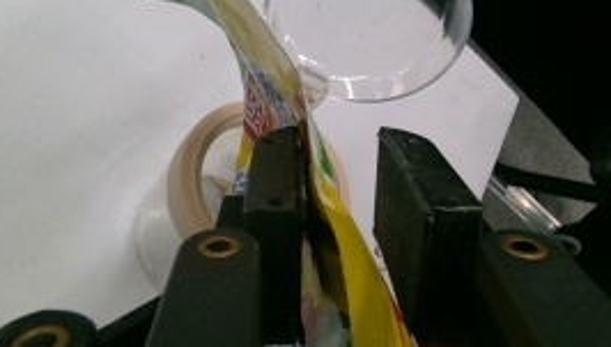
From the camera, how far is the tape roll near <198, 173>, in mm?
197mm
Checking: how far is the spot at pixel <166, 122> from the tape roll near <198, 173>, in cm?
11.2cm
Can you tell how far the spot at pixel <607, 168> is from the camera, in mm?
383mm
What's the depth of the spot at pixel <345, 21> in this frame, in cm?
20.7cm
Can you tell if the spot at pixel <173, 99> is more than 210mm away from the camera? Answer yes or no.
Yes
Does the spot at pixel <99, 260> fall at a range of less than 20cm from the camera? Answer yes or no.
No
